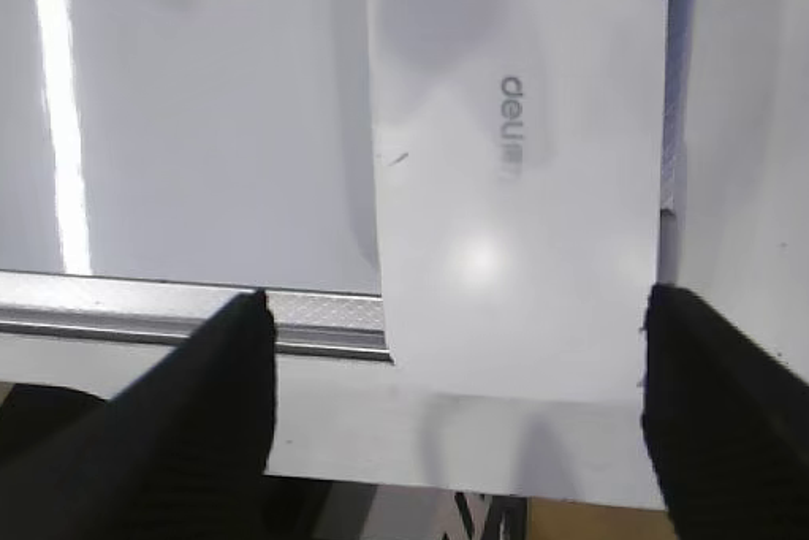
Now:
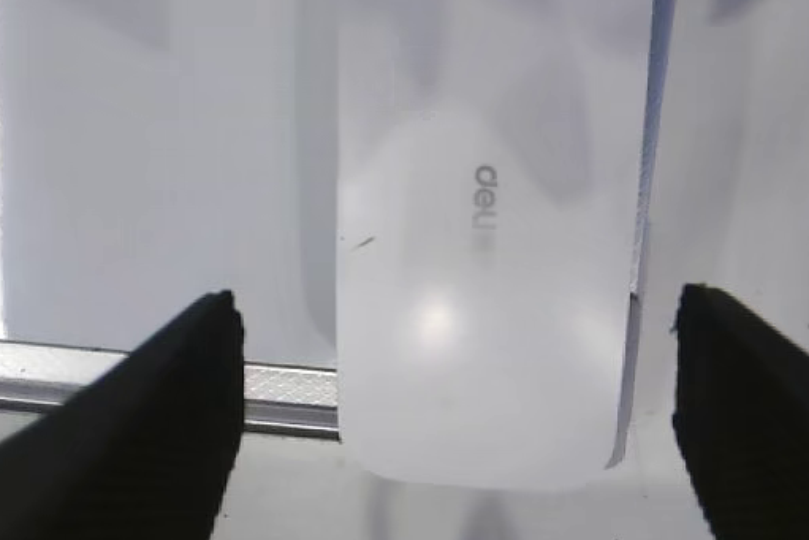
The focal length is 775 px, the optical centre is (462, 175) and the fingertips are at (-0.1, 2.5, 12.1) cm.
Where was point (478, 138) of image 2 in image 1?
[503, 50]
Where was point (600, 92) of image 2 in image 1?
[621, 4]
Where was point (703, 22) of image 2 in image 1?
out of view
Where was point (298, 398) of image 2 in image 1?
[351, 323]
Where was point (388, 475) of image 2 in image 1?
[440, 389]
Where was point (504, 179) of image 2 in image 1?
[529, 91]
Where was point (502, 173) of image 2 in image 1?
[527, 84]
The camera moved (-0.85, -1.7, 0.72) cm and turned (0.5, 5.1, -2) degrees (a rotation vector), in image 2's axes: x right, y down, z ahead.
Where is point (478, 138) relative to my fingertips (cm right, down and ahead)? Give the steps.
In image 1: (503, 50)
Lens distortion: small
Corrected for the turn = (503, 50) rotated by (-0.5, -5.1, 2) degrees = (438, 57)
Parallax in y = 57 - 138 = -81 px
Pixels from centre = 57 - 175 = -118 px
Depth = (focal length * move down - pixels from centre * move ahead) / parallax = (775 * (-1.7) - (-118) * 0.72) / (-81) = (-1317.5 - (-84.96)) / (-81) = -1232.54 / (-81) = 15.2 cm
Right of the camera = (x - centre x) * depth / focal length = (478 - 462) * 15.2 / 775 = 0.3 cm
Down from the camera = (y - centre y) * depth / focal length = (138 - 175) * 15.2 / 775 = -0.7 cm
From the fingertips = (right, down, depth) - fingertips = (0.3, -0.7, 15.2) - (-0.1, 2.5, 12.1) = (0.4, -3.2, 3.1) cm
Is that point where the fingertips would close? no
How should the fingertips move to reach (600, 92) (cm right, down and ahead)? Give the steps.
In image 1: (621, 4)
Lens distortion: small
Corrected for the turn = (621, 4) rotated by (-0.5, -5.1, 2) degrees = (556, 18)
Parallax in y = 18 - 92 = -74 px
Pixels from centre = 18 - 175 = -157 px
Depth = (focal length * move down - pixels from centre * move ahead) / parallax = (775 * (-1.7) - (-157) * 0.72) / (-74) = (-1317.5 - (-113.04)) / (-74) = -1204.46 / (-74) = 16.3 cm
Right of the camera = (x - centre x) * depth / focal length = (600 - 462) * 16.3 / 775 = 2.9 cm
Down from the camera = (y - centre y) * depth / focal length = (92 - 175) * 16.3 / 775 = -1.7 cm
From the fingertips = (right, down, depth) - fingertips = (2.9, -1.7, 16.3) - (-0.1, 2.5, 12.1) = (3.0, -4.2, 4.2) cm
Is that point where the fingertips would close? no
